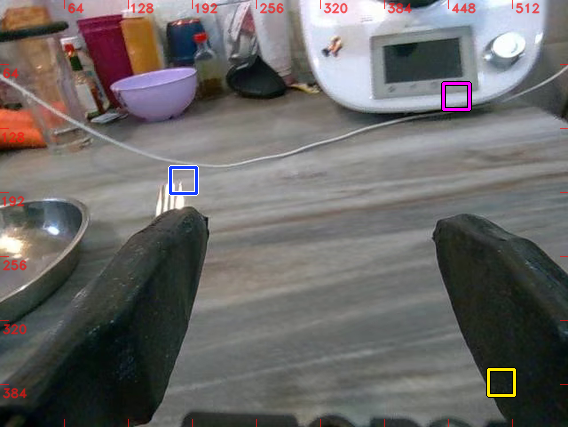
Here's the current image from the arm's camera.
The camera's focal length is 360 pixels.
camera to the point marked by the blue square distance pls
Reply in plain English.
38.2 centimetres from the camera.
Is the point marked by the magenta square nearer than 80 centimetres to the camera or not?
yes
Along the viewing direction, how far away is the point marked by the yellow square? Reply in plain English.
Around 7.3 centimetres.
